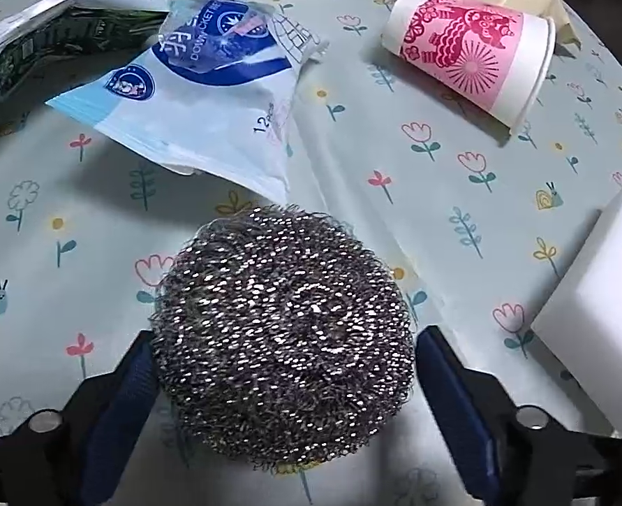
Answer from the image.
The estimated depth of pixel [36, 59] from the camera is 18 centimeters.
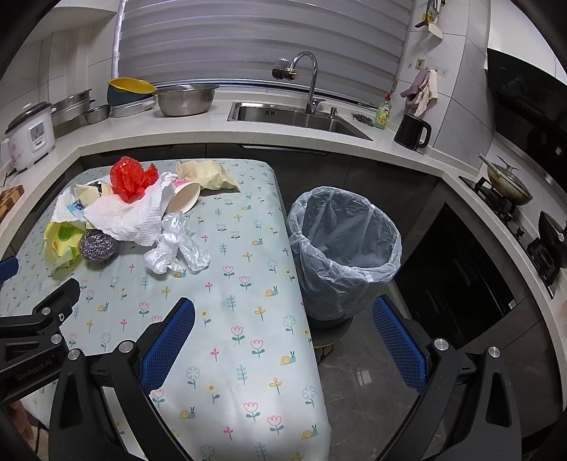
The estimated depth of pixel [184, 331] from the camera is 10 centimeters.
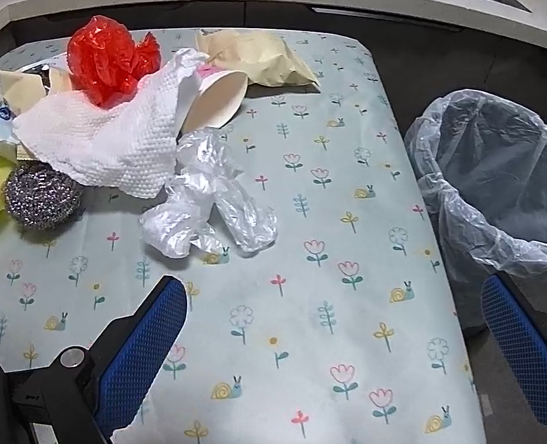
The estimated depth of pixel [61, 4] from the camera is 50 centimeters.
